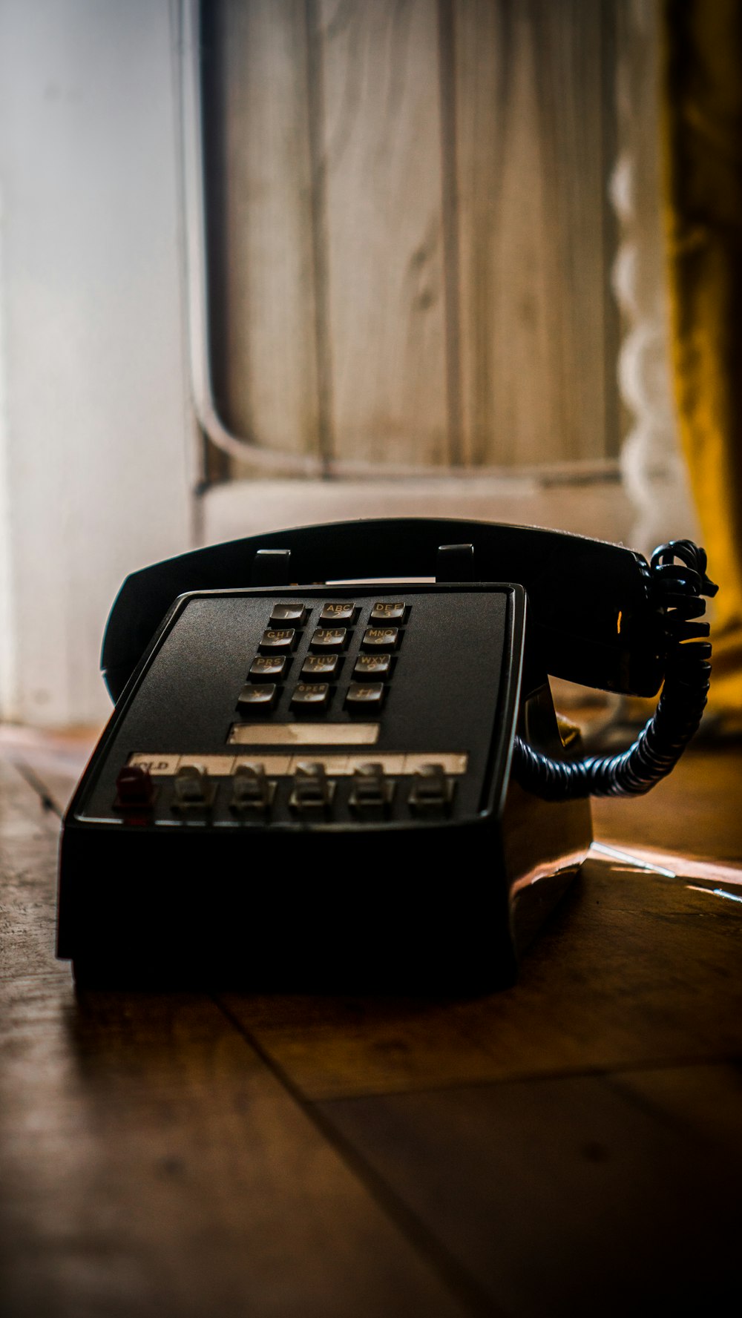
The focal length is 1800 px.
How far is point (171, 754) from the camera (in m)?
0.634
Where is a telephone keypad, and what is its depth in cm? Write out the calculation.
Pixel: (324, 656)
Edges: (240, 693), (402, 630)
Apparent size = √((402 − 240)² + (693 − 630)²) = 174 px
True size ≈ 6.4 cm
Depth = focal length × true size / apparent size = 1800 × 6.4 / 174 = 66.2 cm
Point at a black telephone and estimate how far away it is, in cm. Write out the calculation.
Pixel: (364, 750)
Edges: (58, 903), (712, 587)
Apparent size = √((712 − 58)² + (903 − 587)²) = 726 px
True size ≈ 25.5 cm
Depth = focal length × true size / apparent size = 1800 × 25.5 / 726 = 63.2 cm
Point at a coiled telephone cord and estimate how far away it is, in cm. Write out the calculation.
Pixel: (671, 707)
Edges: (579, 796), (706, 556)
Apparent size = √((706 − 579)² + (796 − 556)²) = 272 px
True size ≈ 11.2 cm
Depth = focal length × true size / apparent size = 1800 × 11.2 / 272 = 74.1 cm
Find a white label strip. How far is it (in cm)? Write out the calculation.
Pixel: (293, 762)
Edges: (129, 762), (467, 762)
Apparent size = 467 − 129 = 338 px
True size ≈ 11.5 cm
Depth = focal length × true size / apparent size = 1800 × 11.5 / 338 = 61.2 cm
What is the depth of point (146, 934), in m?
0.600
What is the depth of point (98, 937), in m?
0.601
